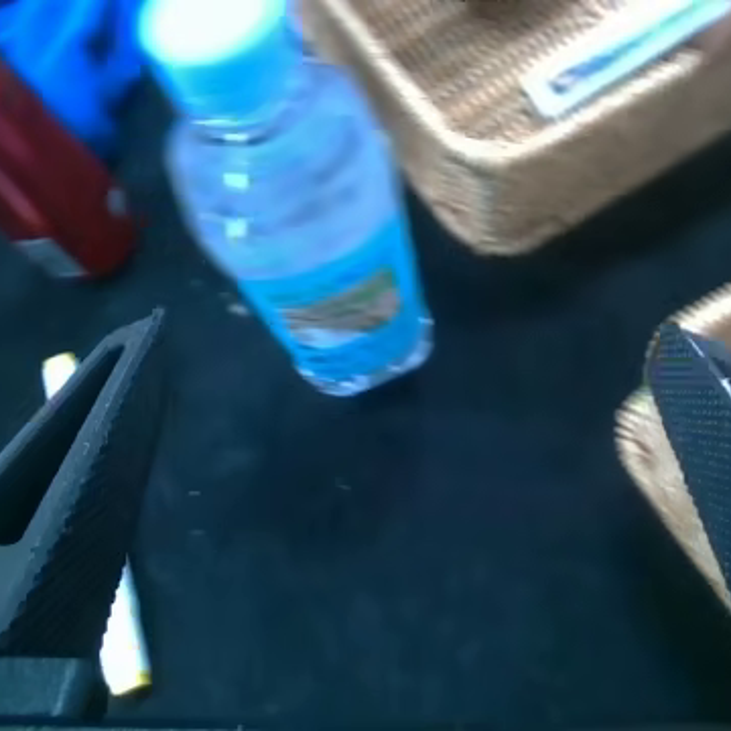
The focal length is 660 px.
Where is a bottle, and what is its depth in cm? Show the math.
Location: (283, 175)
Endpoints: (184, 219), (389, 151)
Size in the image = √((389 − 184)² + (219 − 151)²) = 216 px
True size ≈ 5.9 cm
Distance = focal length × true size ÷ size in the image = 660 × 5.9 ÷ 216 = 18.0 cm
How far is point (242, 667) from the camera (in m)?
0.253
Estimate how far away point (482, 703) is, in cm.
23.2
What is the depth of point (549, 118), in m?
0.243
